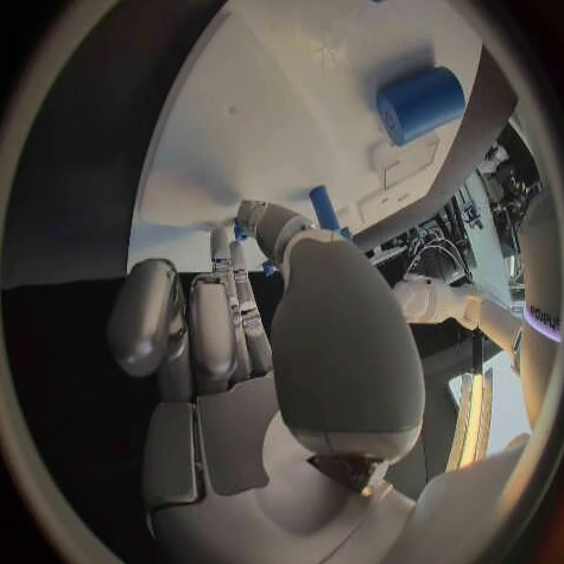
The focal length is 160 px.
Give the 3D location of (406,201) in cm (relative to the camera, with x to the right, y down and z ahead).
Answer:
(25.4, -13.1, 25.2)

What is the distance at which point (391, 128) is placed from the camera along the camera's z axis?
76mm

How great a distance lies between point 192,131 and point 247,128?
0.093ft

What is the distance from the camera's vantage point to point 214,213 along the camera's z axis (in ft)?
0.381

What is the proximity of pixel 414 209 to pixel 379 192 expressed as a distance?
0.280 metres

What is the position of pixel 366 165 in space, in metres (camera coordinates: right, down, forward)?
(0.086, -0.095, 0.134)

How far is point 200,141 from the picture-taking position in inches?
2.48

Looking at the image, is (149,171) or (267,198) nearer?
(149,171)

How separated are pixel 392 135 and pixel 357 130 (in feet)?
0.087

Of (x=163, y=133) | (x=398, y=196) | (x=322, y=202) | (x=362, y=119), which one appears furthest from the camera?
(x=398, y=196)

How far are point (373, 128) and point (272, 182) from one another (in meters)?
0.091

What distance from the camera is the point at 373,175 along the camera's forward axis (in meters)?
0.152

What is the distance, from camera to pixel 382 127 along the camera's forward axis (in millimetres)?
92

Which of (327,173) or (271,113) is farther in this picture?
(327,173)

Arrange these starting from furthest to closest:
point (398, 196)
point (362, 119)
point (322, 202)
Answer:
point (398, 196)
point (322, 202)
point (362, 119)

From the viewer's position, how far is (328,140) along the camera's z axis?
0.097 metres

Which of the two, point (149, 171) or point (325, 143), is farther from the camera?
point (325, 143)

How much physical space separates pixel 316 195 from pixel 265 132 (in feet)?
0.225

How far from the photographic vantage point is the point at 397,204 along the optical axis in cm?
24.8

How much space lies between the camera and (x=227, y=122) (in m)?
0.061

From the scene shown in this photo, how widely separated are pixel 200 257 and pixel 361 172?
0.206 m

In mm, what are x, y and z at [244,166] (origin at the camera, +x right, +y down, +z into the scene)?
(-24, -59, 91)

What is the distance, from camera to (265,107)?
6.1cm
